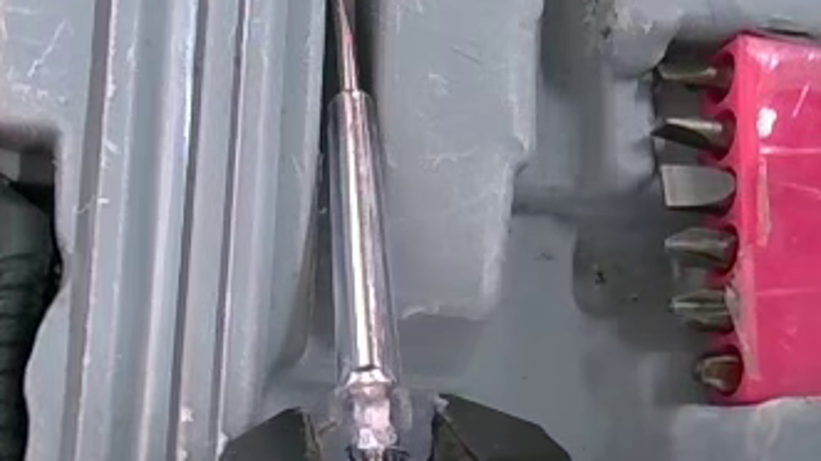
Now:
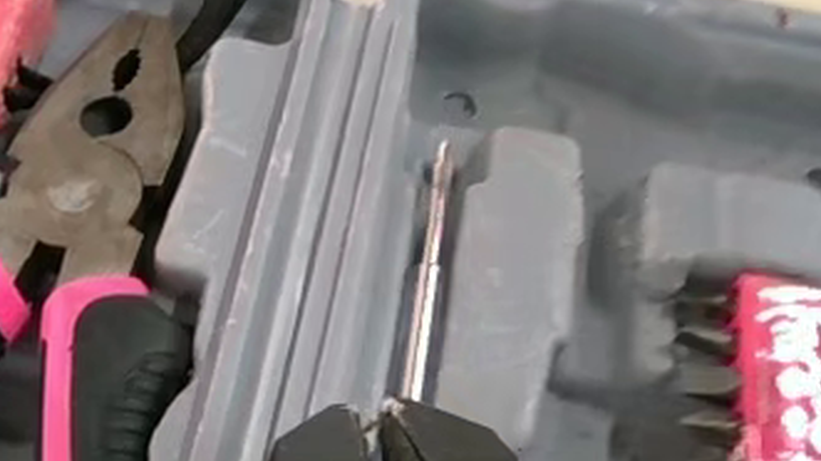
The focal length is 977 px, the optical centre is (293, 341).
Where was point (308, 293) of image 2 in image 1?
[198, 143]
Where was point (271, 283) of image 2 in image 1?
[147, 138]
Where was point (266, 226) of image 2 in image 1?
[128, 49]
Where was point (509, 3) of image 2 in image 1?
out of view
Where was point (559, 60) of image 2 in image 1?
out of view
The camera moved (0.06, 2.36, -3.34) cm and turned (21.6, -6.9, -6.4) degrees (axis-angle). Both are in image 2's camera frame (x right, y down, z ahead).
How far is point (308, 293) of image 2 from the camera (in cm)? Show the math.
Match in image 1: (198, 143)
Lens distortion: small
Corrected for the turn = (198, 143) rotated by (-21.6, 6.9, 6.4) degrees = (319, 513)
Shift in y = 513 - 293 = 220 px
Pixels from centre = 513 - 341 = 172 px
Depth = (focal length × move down - pixels from centre × move ahead) / shift = (977 × 2.36 - 172 × (-3.34)) / 220 = (2305.72 - (-574.48)) / 220 = 2880.2 / 220 = 13.1 cm
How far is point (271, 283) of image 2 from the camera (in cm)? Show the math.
Match in image 1: (147, 138)
Lens distortion: small
Corrected for the turn = (147, 138) rotated by (-21.6, 6.9, 6.4) degrees = (270, 502)
Shift in y = 502 - 283 = 219 px
Pixels from centre = 502 - 341 = 161 px
Depth = (focal length × move down - pixels from centre × move ahead) / shift = (977 × 2.36 - 161 × (-3.34)) / 219 = (2305.72 - (-537.74)) / 219 = 2843.46 / 219 = 13.0 cm
